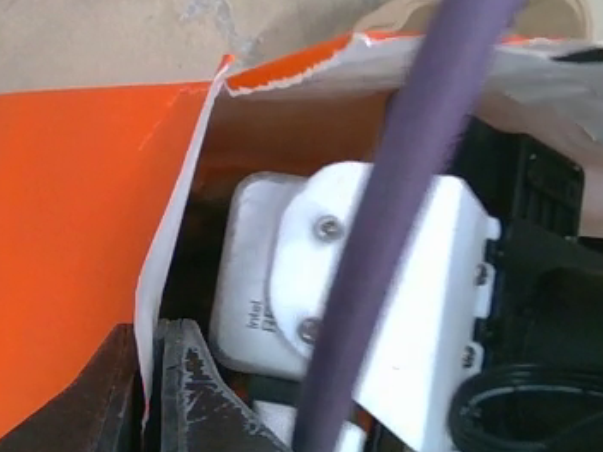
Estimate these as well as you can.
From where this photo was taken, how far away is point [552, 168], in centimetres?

23.6 centimetres

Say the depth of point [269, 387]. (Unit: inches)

5.7 inches

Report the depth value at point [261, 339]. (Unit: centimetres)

14.5 centimetres

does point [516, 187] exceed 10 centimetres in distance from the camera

yes

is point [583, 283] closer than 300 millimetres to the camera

yes

